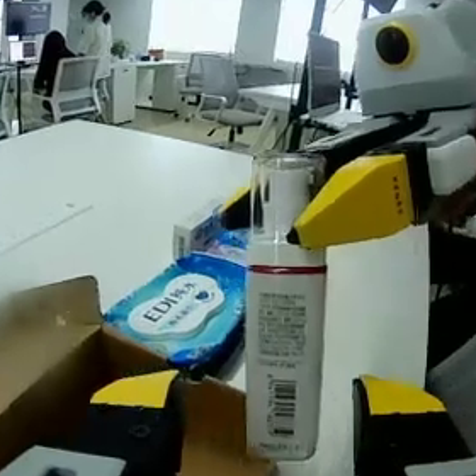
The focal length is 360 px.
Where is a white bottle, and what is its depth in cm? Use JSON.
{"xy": [284, 279], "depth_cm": 11.9}
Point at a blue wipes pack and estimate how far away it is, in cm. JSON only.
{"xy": [187, 313], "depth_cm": 33.1}
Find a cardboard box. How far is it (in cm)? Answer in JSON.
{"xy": [5, 388], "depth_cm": 17.8}
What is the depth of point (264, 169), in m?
0.127
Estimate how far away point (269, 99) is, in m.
2.248
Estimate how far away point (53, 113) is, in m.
2.341
